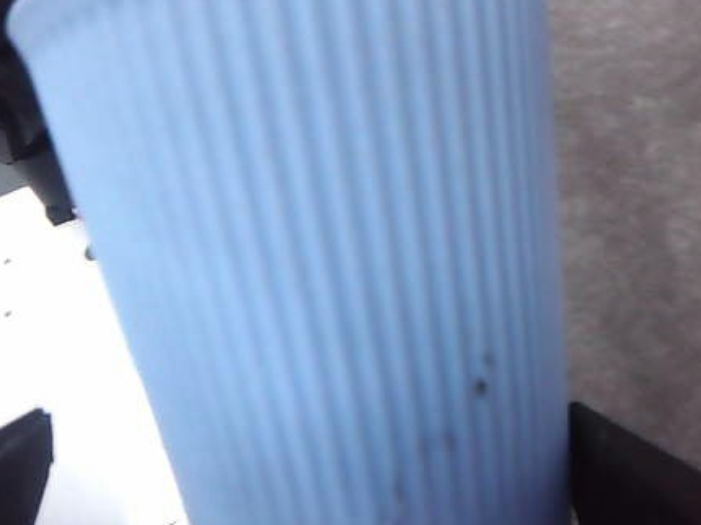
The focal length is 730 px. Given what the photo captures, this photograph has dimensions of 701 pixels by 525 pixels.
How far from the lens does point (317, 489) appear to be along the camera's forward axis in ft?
0.293

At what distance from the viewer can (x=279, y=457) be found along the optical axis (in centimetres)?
8.9

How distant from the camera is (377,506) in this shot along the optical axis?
9.0 centimetres

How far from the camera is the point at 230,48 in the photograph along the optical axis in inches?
2.87

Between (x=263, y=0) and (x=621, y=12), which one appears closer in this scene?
(x=263, y=0)

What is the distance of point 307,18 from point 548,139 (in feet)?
0.125

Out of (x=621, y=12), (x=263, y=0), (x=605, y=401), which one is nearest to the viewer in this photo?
(x=263, y=0)

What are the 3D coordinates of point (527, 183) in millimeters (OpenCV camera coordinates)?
(21, -10, 90)

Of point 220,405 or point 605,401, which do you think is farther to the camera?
point 605,401

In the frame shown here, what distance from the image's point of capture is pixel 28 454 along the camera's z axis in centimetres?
10.8

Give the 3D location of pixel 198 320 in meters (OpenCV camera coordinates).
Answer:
(-0.018, 0.007, 0.085)

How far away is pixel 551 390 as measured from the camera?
10.1 centimetres

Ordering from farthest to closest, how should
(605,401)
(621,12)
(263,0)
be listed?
(621,12), (605,401), (263,0)

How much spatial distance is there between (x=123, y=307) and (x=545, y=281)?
5.4 centimetres

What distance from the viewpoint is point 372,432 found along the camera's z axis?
0.087 metres

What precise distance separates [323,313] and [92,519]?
1.039 feet

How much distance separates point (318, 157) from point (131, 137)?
0.021 metres

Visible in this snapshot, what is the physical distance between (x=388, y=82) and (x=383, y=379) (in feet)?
0.109

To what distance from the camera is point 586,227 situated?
38.8cm

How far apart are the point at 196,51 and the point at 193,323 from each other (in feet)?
0.103

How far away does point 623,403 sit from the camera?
0.324m

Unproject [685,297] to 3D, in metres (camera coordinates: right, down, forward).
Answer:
(0.153, 0.016, 0.349)

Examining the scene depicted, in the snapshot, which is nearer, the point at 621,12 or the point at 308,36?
the point at 308,36
